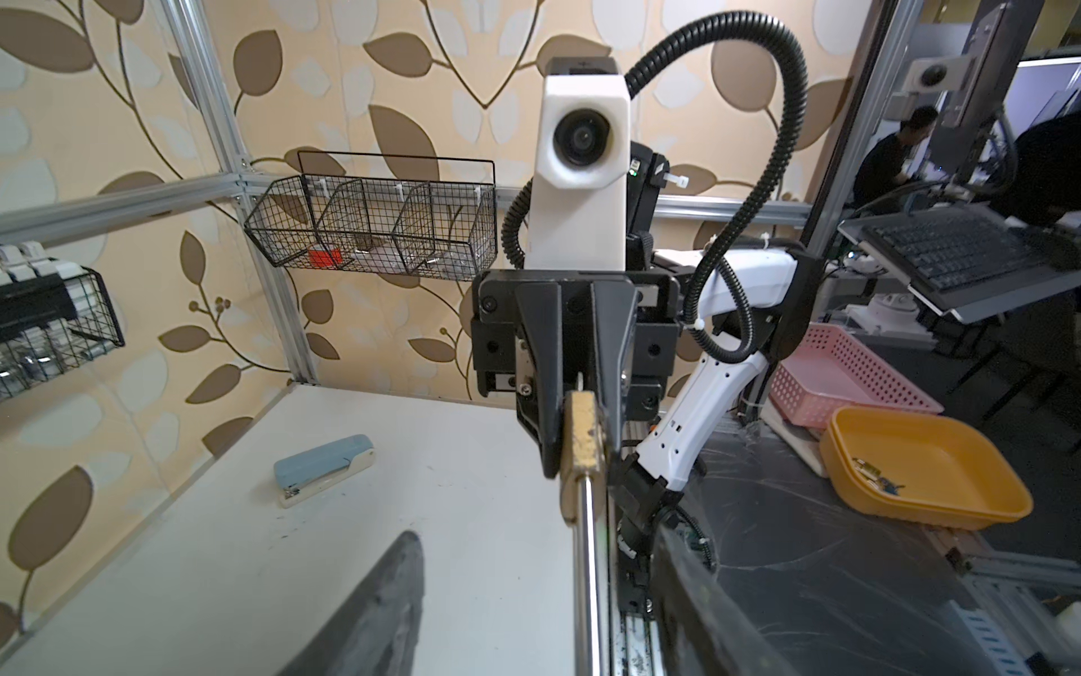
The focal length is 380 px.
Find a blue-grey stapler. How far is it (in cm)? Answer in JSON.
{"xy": [306, 472], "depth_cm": 60.5}
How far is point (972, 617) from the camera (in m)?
0.497
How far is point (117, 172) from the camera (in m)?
0.539
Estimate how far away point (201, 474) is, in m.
0.673
